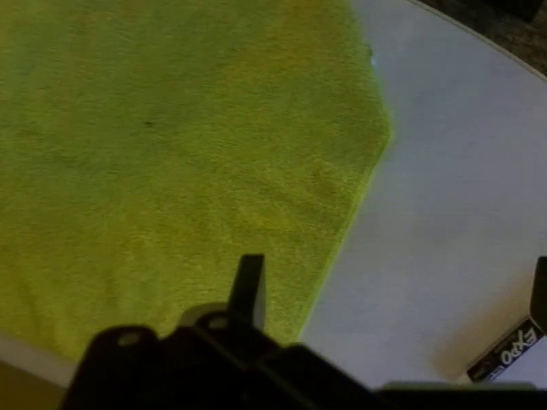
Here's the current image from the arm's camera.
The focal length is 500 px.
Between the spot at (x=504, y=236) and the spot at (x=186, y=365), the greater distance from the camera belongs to the spot at (x=504, y=236).
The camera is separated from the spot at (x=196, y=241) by 383mm.
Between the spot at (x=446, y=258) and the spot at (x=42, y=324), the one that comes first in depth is the spot at (x=446, y=258).
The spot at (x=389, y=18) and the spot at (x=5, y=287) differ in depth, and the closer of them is the spot at (x=389, y=18).
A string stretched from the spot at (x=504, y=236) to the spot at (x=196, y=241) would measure 224mm.
